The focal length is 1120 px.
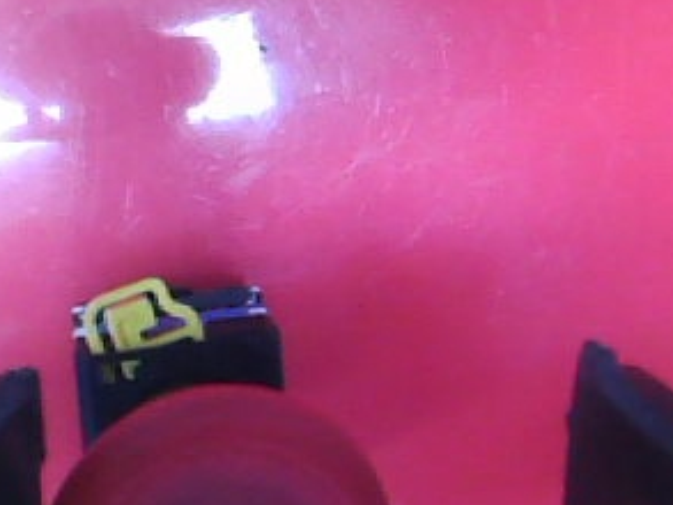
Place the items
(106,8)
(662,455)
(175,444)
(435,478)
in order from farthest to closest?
(435,478) > (106,8) > (175,444) > (662,455)

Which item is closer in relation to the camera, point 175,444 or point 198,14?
point 175,444

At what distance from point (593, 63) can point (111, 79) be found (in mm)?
84

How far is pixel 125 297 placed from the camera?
0.156 metres

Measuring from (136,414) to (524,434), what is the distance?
101 millimetres

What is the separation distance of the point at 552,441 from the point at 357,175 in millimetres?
60

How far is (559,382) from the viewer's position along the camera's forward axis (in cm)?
20.5

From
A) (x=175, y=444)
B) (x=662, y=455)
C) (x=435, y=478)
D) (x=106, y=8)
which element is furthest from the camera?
(x=435, y=478)

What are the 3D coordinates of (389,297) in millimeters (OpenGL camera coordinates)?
(9, -8, -198)

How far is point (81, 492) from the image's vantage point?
119mm

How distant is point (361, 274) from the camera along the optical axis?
7.72 inches

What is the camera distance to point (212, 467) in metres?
0.118

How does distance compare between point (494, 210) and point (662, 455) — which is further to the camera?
point (494, 210)

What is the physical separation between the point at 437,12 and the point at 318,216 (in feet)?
0.134

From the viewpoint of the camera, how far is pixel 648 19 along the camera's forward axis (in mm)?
199

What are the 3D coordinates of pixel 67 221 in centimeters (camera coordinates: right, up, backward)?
(-4.5, 0.5, -18.6)

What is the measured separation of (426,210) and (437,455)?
44 mm

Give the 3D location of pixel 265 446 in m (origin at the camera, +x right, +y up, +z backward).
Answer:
(-0.008, -0.020, -0.120)

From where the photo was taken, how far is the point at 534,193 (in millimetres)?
199

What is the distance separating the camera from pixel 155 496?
11.7cm

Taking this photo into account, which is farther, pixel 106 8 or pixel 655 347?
pixel 655 347

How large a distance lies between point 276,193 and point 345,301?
0.022 m

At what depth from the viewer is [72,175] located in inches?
7.29
